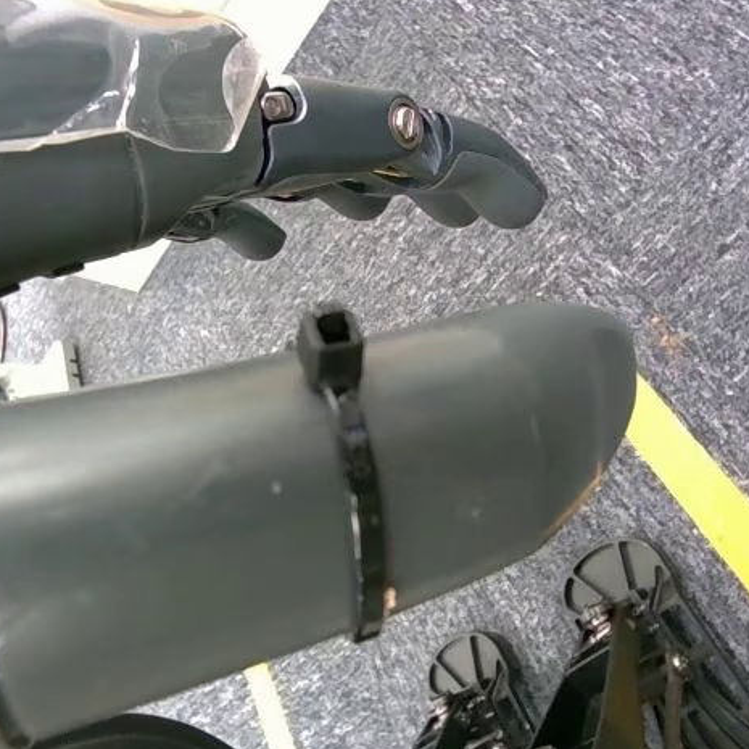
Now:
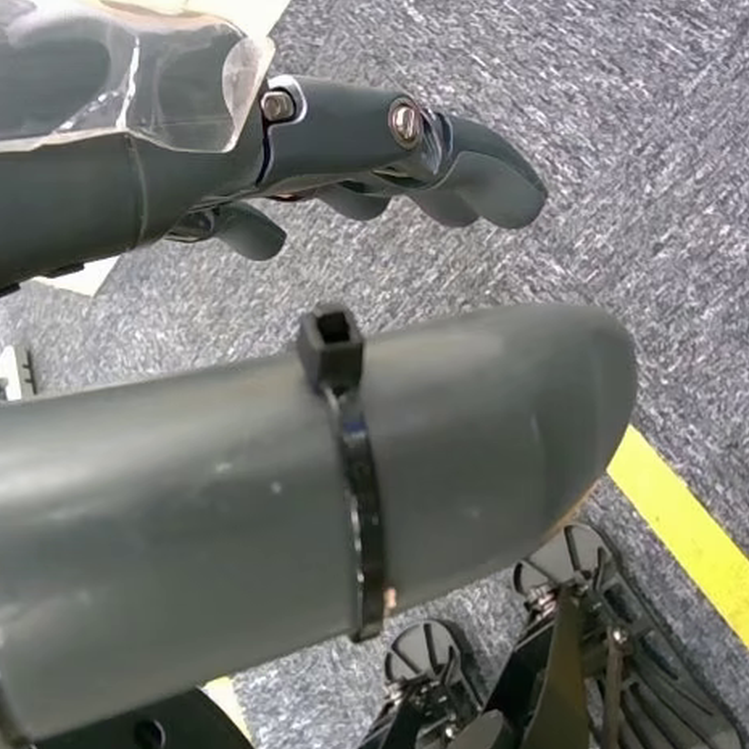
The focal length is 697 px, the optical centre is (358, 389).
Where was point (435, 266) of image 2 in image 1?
[484, 266]
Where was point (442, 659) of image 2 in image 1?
[488, 673]
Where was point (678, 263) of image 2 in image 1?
[746, 266]
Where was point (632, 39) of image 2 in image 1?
[697, 26]
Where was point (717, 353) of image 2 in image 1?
out of view
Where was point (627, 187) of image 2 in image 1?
[690, 184]
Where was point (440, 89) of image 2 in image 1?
[490, 81]
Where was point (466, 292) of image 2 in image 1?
[516, 293]
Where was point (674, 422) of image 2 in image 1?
[739, 436]
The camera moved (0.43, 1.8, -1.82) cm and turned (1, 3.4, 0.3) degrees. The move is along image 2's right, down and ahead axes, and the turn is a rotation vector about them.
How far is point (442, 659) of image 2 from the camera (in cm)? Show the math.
Match in image 1: (488, 673)
Lens distortion: small
Without the rotation = (488, 673) rotated by (-1, -3.4, -0.3) degrees = (448, 684)
Disparity in y = 684 − 659 = 25 px
Pixels from centre = 684 − 389 = 295 px
Depth = (focal length × move down − pixels from centre × move ahead) / disparity = (697 × 1.8 − 295 × (-1.82)) / 25 = (1254.6 − (-536.9)) / 25 = 1791.5 / 25 = 71.7 cm
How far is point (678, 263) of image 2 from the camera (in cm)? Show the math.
Match in image 1: (746, 266)
Lens distortion: small
Without the rotation = (746, 266) rotated by (-1, -3.4, -0.3) degrees = (692, 280)
Disparity in y = 280 − 263 = 17 px
Pixels from centre = 280 − 389 = -109 px
Depth = (focal length × move down − pixels from centre × move ahead) / disparity = (697 × 1.8 − (-109) × (-1.82)) / 17 = (1254.6 − 198.38) / 17 = 1056.22 / 17 = 62.1 cm
